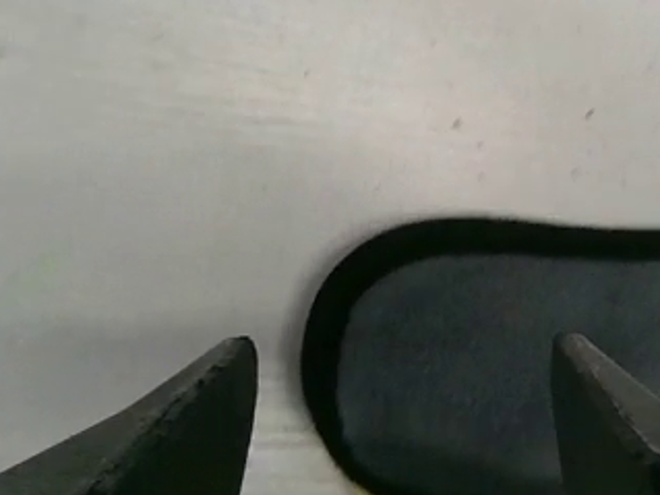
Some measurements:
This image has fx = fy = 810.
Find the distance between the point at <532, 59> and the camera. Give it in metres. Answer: 0.227 metres
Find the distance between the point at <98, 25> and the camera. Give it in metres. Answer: 0.197 metres
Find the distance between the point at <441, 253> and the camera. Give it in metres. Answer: 0.223 metres
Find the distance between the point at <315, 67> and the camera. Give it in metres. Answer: 0.211 metres
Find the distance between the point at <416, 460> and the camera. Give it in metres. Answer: 0.224 metres
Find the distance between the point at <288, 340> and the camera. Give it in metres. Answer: 0.217 metres
